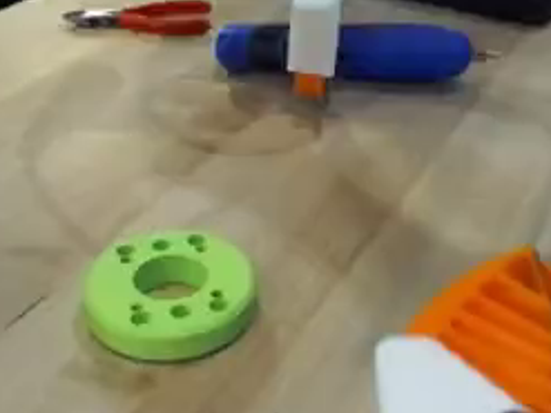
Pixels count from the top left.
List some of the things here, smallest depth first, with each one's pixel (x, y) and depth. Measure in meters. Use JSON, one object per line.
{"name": "green plastic ring", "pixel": [175, 295], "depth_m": 0.436}
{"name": "blue screwdriver", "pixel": [382, 52], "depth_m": 0.642}
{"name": "red pliers", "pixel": [166, 16], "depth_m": 0.753}

